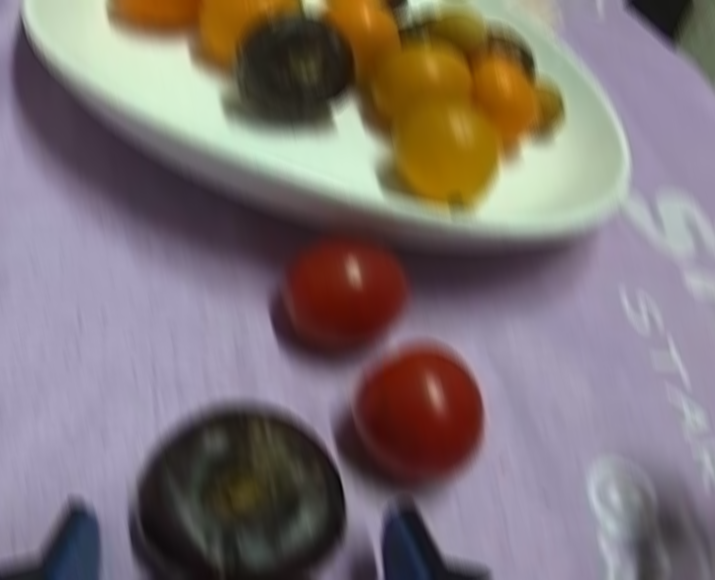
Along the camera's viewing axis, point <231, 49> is 209 millimeters out.
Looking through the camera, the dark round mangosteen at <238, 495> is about 108 millimeters away.
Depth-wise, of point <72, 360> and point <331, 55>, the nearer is point <72, 360>.
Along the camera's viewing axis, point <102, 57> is 200 millimeters out.
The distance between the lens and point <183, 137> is 142 millimeters.
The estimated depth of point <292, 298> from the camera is 152 millimeters.
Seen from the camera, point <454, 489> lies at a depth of 148 millimeters.
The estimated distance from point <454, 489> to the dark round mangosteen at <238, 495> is 63 millimeters.
